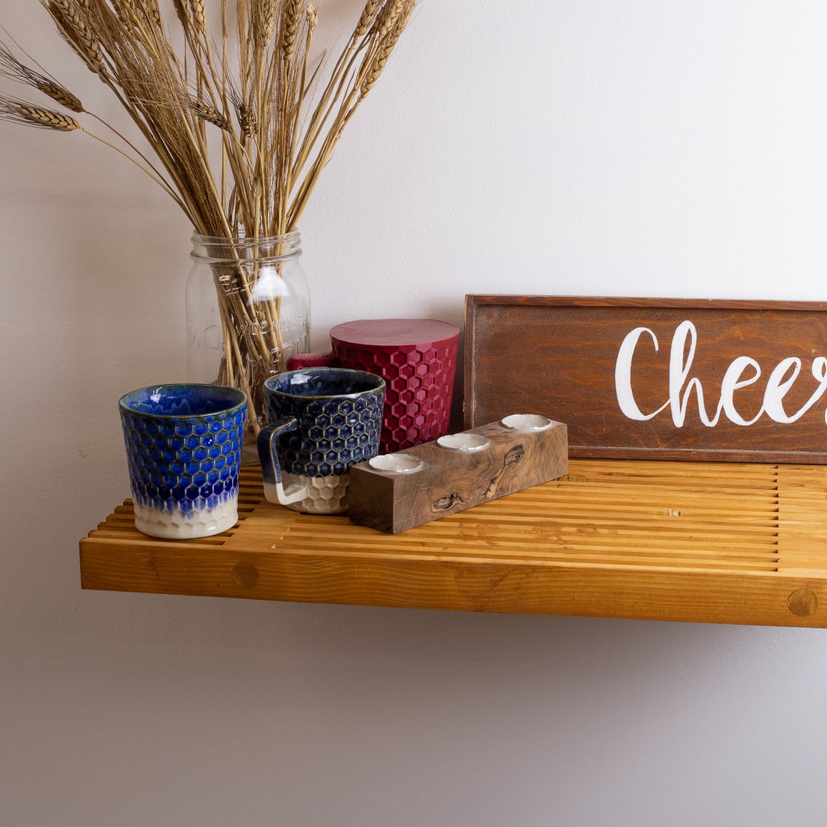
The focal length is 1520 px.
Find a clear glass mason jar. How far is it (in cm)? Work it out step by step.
Position in the image: (246, 312)
Edges: (252, 236), (252, 430)
Span in the image = 430 - 236 = 194 px
True span: about 14.5 cm
Depth = focal length * true span / span in the image = 1520 * 14.5 / 194 = 113.6 cm
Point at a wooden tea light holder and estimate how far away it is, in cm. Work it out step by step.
Position in the image: (455, 473)
Edges: (348, 508), (565, 438)
Span in the image = sqrt((565 - 348)^2 + (508 - 438)^2) = 228 px
True span: about 16.3 cm
Depth = focal length * true span / span in the image = 1520 * 16.3 / 228 = 108.7 cm
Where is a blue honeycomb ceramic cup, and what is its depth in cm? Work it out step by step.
Position in the image: (183, 458)
Edges: (183, 383), (185, 538)
Span in the image = sqrt((185 - 183)^2 + (538 - 383)^2) = 155 px
True span: about 10.6 cm
Depth = focal length * true span / span in the image = 1520 * 10.6 / 155 = 103.9 cm
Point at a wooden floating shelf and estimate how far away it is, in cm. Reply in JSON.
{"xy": [605, 553], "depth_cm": 103.5}
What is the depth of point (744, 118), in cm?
117.9
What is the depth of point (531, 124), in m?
1.192
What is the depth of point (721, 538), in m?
1.058
